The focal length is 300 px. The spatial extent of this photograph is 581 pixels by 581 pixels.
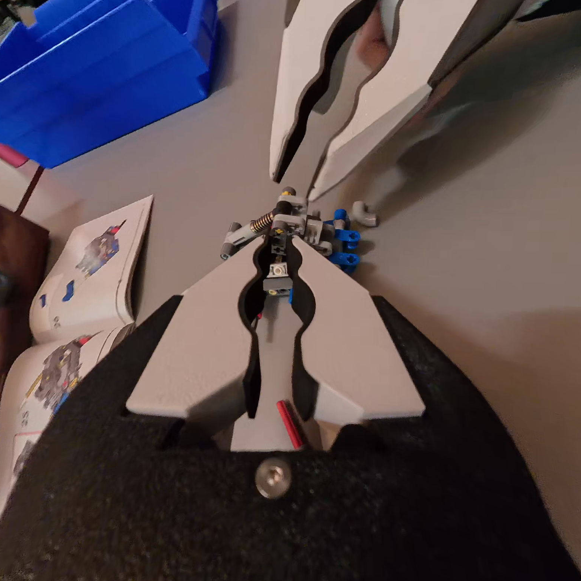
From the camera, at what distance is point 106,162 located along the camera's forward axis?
1.129ft

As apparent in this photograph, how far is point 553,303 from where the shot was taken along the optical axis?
14.4cm

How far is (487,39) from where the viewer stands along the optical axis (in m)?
0.111

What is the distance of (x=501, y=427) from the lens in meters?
0.066

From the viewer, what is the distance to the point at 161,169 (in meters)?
0.296

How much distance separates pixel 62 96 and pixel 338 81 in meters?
0.316

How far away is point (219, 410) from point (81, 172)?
42.0cm

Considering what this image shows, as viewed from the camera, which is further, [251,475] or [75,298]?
[75,298]

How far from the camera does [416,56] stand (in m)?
0.114

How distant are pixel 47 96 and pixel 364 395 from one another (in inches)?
16.78

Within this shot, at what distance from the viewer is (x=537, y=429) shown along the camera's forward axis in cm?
13.0

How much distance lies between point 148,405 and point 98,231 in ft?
0.944

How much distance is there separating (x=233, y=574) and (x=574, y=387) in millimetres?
151

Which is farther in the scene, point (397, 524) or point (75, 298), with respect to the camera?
point (75, 298)

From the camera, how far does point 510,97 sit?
0.626ft

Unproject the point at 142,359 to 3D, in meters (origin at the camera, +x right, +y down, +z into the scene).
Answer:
(-0.037, 0.017, 0.075)

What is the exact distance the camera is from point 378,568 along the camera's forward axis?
44 millimetres

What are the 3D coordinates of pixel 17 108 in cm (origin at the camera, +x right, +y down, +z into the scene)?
(-30.3, -20.2, 30.4)

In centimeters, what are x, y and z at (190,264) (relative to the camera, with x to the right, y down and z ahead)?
(-7.9, -2.1, 23.1)

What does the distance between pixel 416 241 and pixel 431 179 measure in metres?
0.045

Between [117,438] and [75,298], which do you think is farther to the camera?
[75,298]
